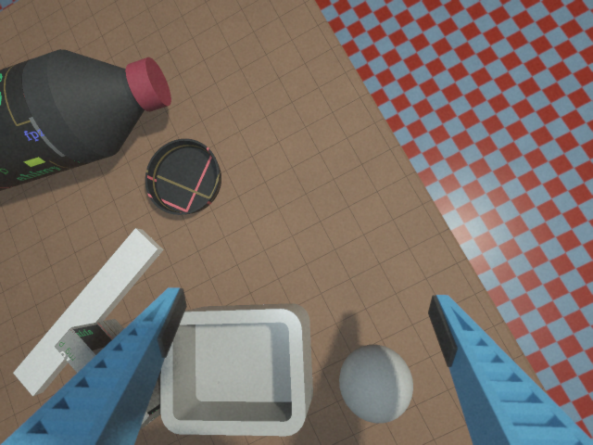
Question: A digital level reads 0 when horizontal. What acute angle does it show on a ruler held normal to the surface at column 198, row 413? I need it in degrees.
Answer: 0°.

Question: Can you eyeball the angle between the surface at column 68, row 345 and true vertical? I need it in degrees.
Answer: 90°.

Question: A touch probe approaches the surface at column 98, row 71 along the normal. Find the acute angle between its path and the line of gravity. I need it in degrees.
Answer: 37°.

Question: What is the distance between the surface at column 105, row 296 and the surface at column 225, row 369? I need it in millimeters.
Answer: 95 mm.

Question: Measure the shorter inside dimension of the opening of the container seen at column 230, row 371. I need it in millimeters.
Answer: 50 mm.

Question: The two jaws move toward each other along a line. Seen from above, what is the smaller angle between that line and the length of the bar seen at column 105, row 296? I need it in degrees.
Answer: 51°.

